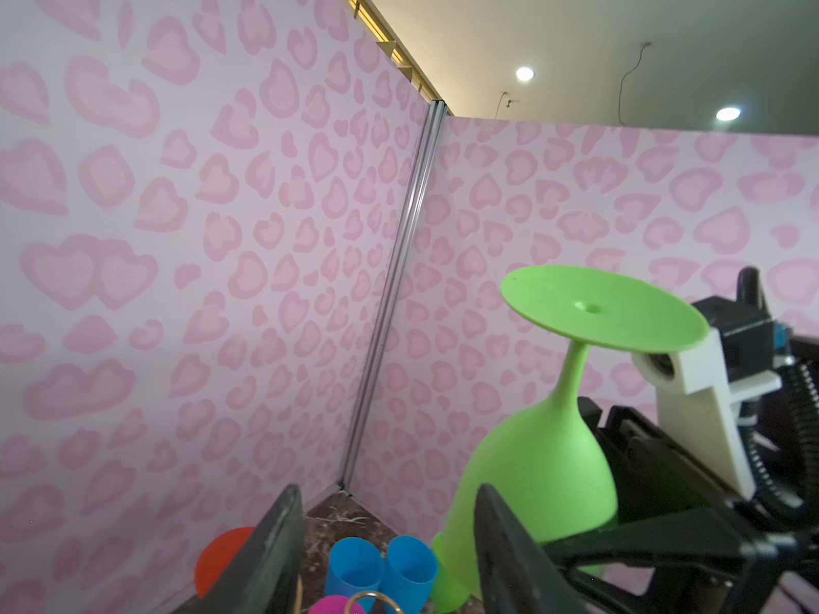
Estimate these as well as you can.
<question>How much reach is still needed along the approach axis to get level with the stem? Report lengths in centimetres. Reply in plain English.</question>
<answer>The approach depth from the fingertips to the stem is about 6.4 centimetres.</answer>
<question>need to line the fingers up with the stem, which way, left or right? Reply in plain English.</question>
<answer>Relative to my fingers, the stem is on my right.</answer>
